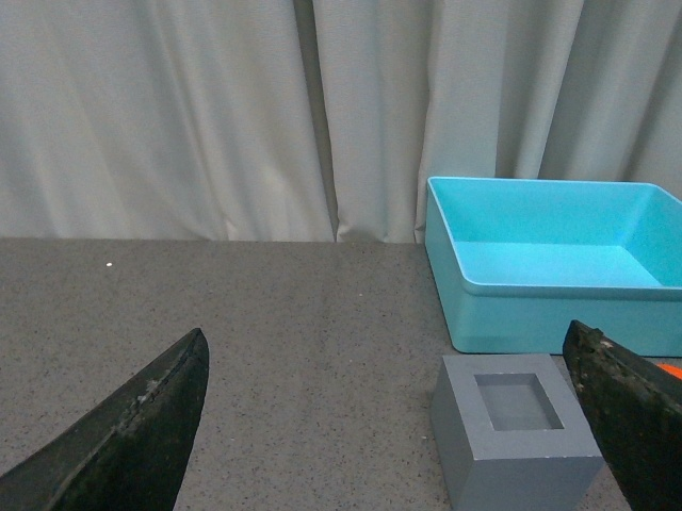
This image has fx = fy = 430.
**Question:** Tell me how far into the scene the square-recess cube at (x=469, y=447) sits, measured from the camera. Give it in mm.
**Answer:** 281 millimetres

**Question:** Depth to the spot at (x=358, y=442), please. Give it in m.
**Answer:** 0.368 metres

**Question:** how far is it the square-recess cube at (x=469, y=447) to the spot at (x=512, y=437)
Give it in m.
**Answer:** 0.031 metres

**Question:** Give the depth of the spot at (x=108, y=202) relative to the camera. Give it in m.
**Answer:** 0.606 metres

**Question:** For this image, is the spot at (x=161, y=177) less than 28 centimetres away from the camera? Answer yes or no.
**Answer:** no

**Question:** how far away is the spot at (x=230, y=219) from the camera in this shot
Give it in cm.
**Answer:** 62.3 centimetres

